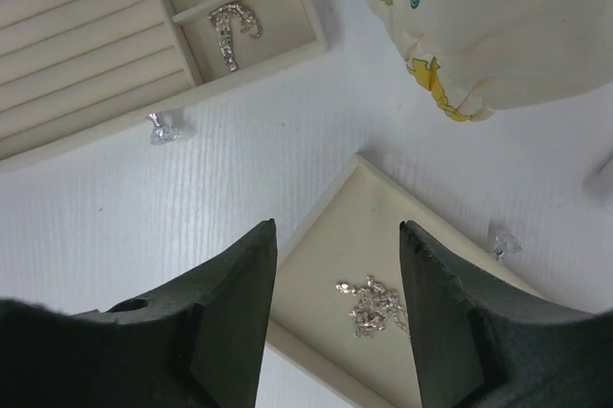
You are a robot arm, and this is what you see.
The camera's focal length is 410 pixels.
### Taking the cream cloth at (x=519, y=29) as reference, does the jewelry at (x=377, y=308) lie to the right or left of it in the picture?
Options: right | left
left

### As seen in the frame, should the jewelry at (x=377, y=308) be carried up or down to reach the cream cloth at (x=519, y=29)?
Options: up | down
up

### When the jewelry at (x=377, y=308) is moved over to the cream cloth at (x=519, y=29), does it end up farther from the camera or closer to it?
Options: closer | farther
closer

